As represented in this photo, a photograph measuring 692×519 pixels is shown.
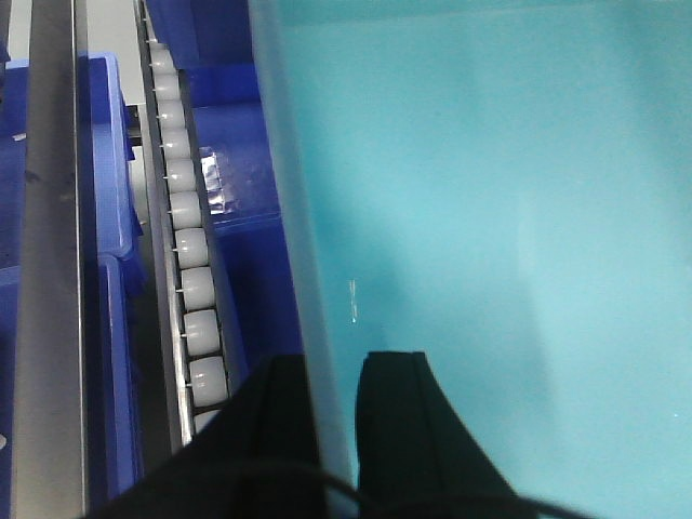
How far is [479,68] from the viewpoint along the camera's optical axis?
210 mm

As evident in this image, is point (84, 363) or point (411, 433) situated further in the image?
point (84, 363)

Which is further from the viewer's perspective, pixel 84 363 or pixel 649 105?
pixel 84 363

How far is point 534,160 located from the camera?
20.6cm

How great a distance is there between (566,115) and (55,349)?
11.73 inches

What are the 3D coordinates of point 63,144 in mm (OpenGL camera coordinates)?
(-204, 69, -406)

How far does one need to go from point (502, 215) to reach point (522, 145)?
1.14 inches

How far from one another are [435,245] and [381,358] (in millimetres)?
104

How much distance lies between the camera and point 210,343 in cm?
39.4

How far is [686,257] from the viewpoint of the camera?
205 millimetres

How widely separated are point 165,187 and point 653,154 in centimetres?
37.7

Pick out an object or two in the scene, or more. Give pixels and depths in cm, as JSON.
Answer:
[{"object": "roller track", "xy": [185, 239], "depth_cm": 44.4}, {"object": "light blue bin", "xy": [487, 216], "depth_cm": 20.3}]

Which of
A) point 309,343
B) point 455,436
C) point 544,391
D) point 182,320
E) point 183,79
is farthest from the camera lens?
point 183,79

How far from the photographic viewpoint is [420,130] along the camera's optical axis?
21.0 centimetres

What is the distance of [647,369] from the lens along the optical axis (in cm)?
19.7

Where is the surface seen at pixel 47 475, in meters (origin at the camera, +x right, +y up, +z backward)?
(-0.149, -0.124, -0.279)

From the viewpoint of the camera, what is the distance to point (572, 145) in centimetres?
20.7

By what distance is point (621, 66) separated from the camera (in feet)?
0.706
